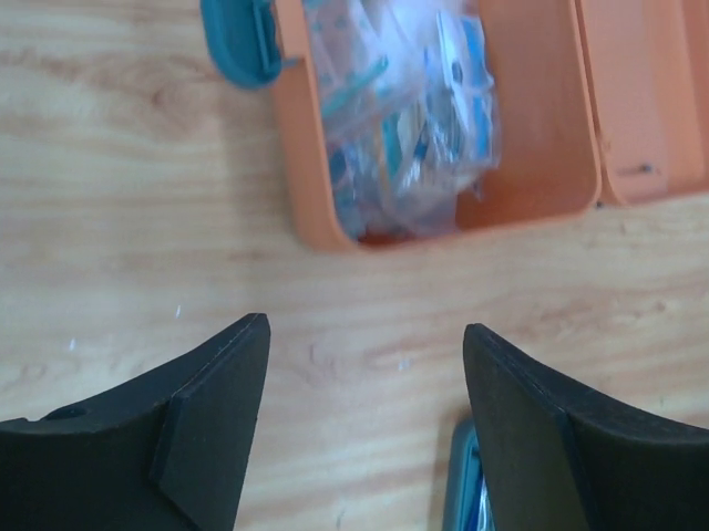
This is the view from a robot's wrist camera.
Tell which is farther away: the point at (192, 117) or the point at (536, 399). the point at (192, 117)
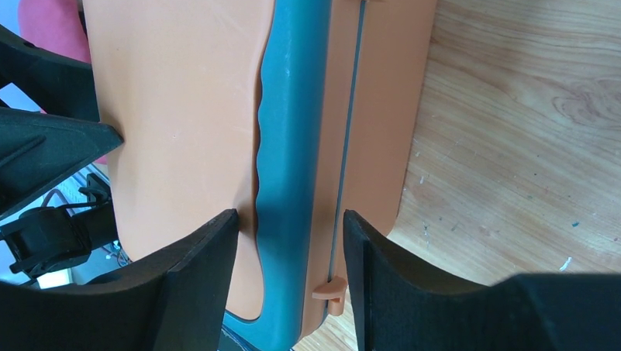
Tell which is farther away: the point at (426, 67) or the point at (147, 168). the point at (426, 67)
